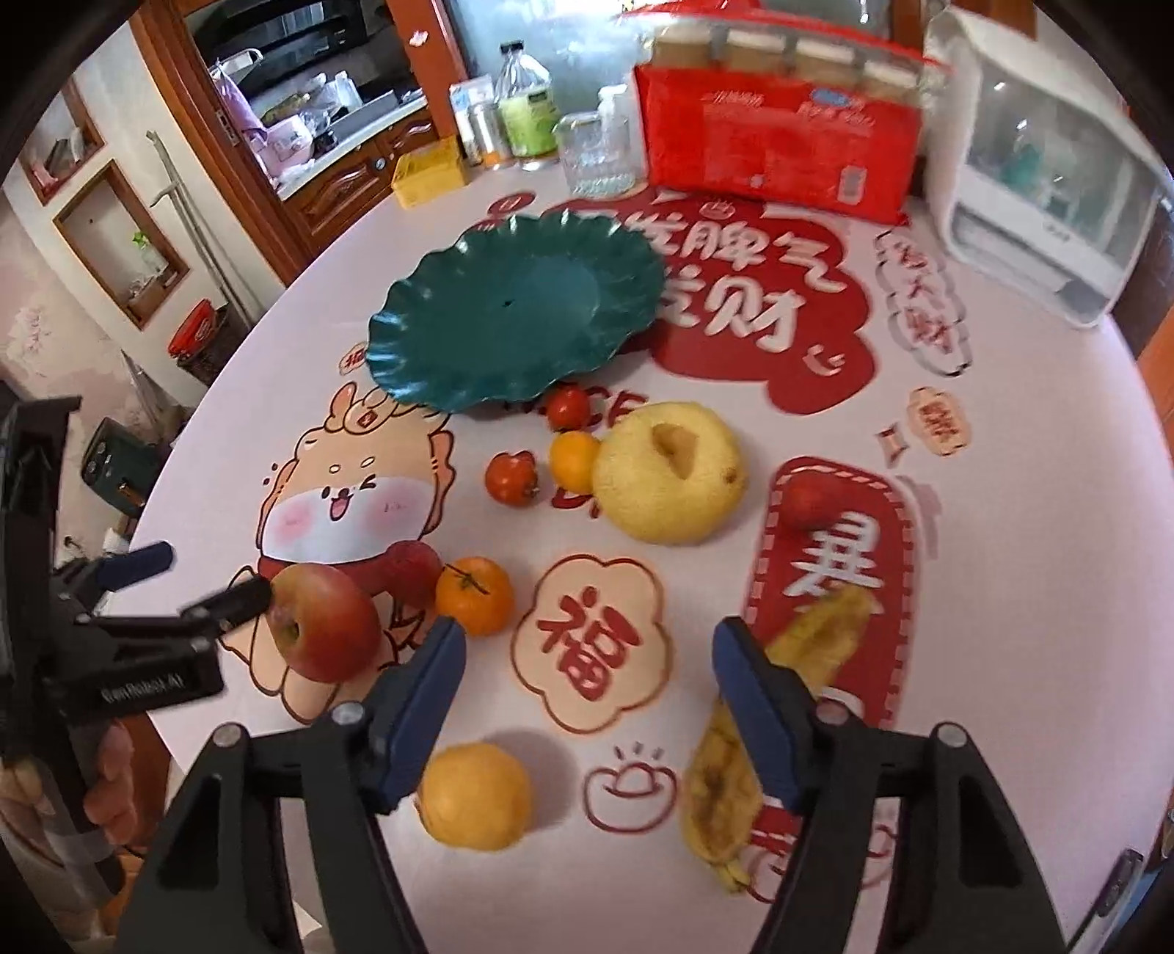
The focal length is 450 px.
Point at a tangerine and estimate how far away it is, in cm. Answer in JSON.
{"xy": [473, 595], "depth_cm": 20.1}
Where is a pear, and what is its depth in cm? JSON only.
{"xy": [668, 470], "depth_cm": 18.6}
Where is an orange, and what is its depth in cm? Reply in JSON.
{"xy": [478, 803], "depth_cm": 14.8}
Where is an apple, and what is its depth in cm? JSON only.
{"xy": [322, 624], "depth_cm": 18.7}
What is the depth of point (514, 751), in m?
0.20
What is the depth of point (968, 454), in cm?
21.7
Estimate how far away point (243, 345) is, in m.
0.43
